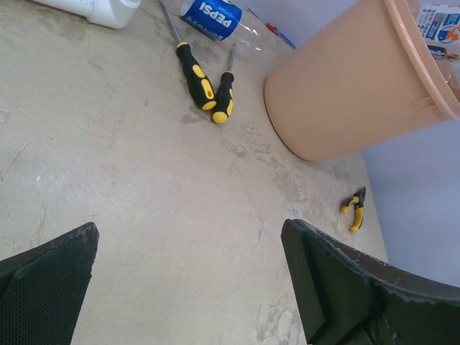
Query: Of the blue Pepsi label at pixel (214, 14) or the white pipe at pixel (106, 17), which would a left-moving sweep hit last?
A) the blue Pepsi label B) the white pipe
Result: B
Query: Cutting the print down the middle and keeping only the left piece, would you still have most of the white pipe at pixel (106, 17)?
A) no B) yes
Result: B
